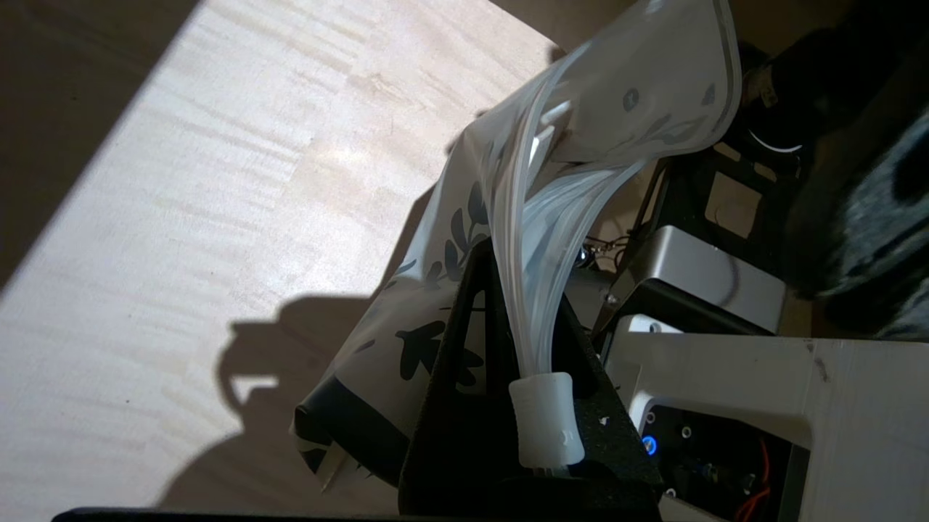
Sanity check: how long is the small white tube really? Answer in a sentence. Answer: A ruler laid along the small white tube would read about 0.012 m.
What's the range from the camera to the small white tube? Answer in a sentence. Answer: The small white tube sits 0.064 m from the camera.
